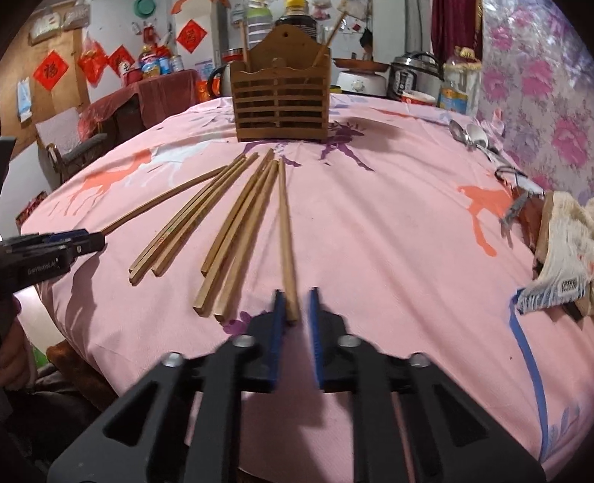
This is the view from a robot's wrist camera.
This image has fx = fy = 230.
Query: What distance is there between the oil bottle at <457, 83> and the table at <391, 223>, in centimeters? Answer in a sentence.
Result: The 3D distance between the oil bottle at <457, 83> and the table at <391, 223> comes to 80.5 cm.
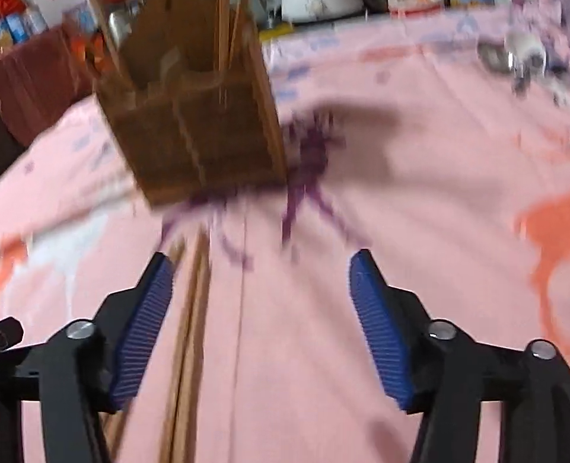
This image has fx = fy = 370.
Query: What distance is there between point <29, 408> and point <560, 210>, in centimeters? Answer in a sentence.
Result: The 3D distance between point <29, 408> and point <560, 210> comes to 40.6 cm.
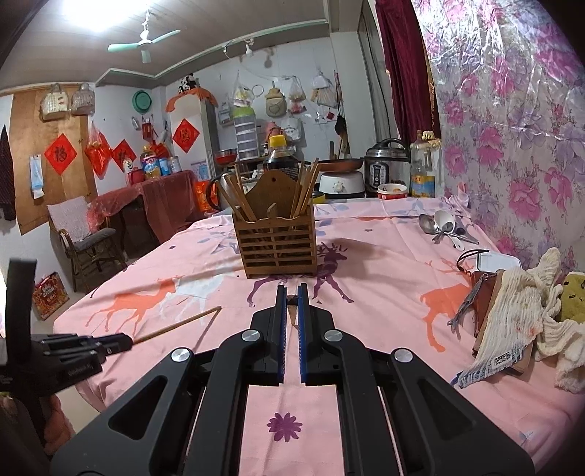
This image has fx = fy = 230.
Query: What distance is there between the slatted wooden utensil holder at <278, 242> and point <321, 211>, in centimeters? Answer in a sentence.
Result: The 3D distance between the slatted wooden utensil holder at <278, 242> and point <321, 211> comes to 36.5 cm.
